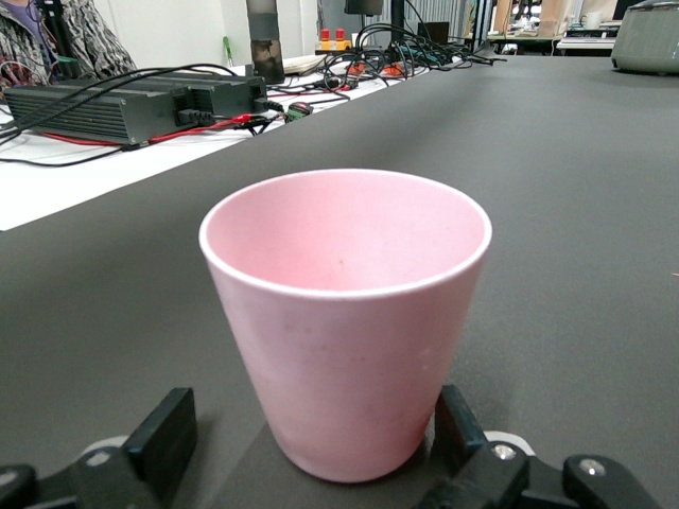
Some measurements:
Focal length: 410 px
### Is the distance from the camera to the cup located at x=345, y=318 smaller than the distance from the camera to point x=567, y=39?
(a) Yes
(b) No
a

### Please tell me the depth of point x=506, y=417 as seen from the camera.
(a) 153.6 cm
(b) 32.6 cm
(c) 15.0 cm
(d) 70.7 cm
c

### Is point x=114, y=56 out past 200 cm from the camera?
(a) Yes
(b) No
b

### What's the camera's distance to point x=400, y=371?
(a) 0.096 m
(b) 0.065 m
a

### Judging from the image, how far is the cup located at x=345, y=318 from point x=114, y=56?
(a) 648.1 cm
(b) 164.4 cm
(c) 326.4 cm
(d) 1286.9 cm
b

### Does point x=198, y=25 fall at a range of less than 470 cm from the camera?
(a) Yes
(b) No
a

